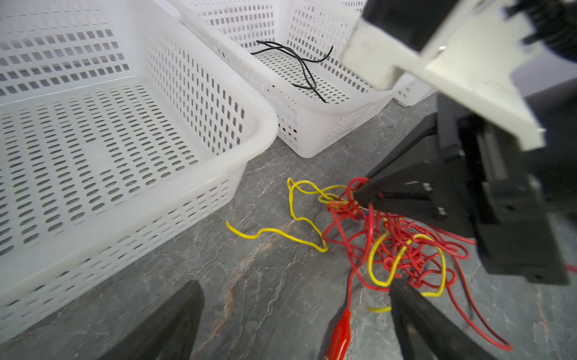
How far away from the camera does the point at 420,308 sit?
0.244 ft

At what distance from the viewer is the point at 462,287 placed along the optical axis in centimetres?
20.8

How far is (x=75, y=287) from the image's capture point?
142mm

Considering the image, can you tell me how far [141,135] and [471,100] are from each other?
31.5 cm

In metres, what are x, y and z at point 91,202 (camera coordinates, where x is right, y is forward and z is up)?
(-0.198, 0.200, -0.023)

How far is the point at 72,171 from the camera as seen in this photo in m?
0.214

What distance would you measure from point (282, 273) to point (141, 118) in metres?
0.262

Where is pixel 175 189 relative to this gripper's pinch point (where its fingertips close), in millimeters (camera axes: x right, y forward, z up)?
(-62, 15, 45)

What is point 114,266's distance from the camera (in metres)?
0.154

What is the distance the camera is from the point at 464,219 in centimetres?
11.6

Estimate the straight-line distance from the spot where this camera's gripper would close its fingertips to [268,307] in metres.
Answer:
0.098

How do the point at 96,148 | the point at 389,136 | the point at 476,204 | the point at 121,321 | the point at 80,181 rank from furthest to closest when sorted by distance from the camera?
the point at 389,136
the point at 96,148
the point at 80,181
the point at 121,321
the point at 476,204

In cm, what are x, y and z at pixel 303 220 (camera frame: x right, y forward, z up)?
(1.2, 22.6, -4.5)

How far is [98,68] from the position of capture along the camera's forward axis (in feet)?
0.956

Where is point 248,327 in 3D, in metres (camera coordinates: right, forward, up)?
(-0.036, 0.164, -0.114)

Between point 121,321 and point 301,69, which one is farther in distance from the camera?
point 301,69

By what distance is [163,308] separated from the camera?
0.243 ft

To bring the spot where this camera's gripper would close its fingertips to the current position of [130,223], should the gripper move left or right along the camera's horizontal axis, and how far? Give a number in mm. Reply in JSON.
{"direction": "left", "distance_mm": 76}

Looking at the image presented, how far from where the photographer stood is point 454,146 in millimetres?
102

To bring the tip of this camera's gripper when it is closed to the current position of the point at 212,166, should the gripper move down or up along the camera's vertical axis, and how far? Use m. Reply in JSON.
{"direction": "up", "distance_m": 0.057}

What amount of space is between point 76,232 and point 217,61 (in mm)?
163

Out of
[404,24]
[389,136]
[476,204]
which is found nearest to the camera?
[404,24]

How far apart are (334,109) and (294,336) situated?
17.8 centimetres

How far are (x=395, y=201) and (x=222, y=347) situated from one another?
169 mm

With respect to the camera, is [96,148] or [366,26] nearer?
[366,26]

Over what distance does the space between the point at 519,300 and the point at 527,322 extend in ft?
0.062

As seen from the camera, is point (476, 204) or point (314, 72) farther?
point (314, 72)
